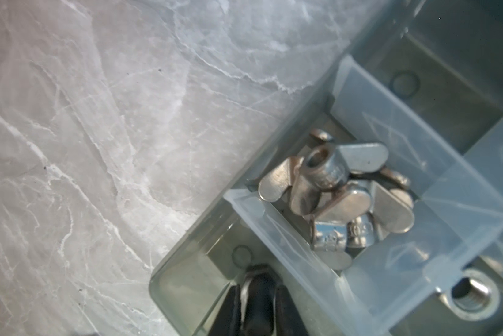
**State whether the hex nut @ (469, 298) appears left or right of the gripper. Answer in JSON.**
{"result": "right"}

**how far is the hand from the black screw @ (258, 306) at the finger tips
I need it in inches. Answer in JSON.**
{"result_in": 0.4}

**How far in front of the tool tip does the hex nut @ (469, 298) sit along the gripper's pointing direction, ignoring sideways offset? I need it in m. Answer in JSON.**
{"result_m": 0.007}

